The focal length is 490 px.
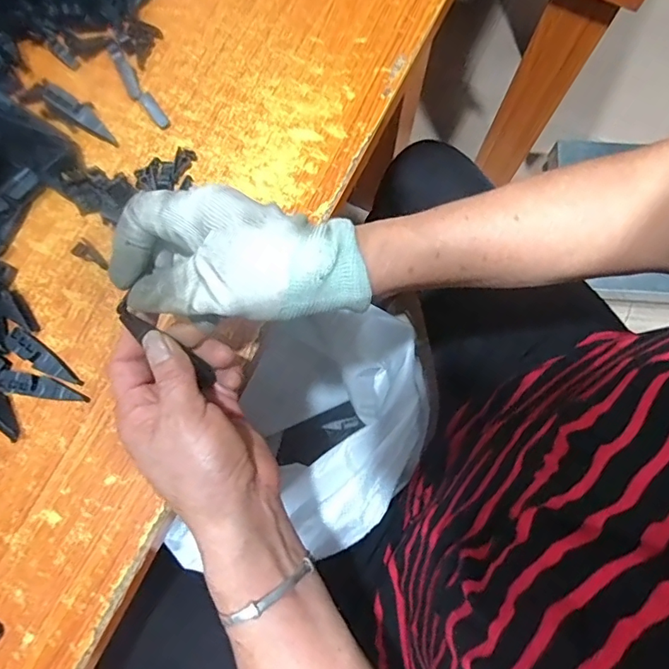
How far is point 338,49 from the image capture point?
437 millimetres

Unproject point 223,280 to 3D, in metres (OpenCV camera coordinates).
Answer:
(-0.058, -0.028, 0.259)

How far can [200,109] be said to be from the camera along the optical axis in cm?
42.7

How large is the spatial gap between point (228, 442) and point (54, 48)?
1.302 feet

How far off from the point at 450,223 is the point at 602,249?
0.088m

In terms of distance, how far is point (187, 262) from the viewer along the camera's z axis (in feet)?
0.869

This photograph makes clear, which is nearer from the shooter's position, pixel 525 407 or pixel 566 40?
pixel 525 407

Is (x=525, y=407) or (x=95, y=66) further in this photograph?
(x=95, y=66)

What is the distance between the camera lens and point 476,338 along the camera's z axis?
0.519 meters

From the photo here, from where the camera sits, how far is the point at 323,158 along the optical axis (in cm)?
41.3

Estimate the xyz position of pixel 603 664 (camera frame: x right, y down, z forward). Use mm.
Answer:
(105, 129, 193)

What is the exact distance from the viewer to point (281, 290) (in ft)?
0.861

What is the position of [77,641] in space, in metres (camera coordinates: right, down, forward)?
(-0.173, 0.207, 0.334)

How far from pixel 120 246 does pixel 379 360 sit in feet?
1.109

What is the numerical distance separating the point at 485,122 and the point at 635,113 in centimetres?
35.4

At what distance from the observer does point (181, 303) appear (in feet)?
0.891

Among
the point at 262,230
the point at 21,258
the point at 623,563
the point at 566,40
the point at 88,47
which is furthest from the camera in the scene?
the point at 566,40

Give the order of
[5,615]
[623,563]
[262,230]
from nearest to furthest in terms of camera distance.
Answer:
[623,563]
[262,230]
[5,615]

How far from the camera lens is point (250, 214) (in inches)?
10.30

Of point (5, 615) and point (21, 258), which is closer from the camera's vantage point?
point (5, 615)

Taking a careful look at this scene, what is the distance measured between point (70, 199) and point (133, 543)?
0.273 metres

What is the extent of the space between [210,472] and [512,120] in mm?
758

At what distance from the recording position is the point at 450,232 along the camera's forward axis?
278 millimetres
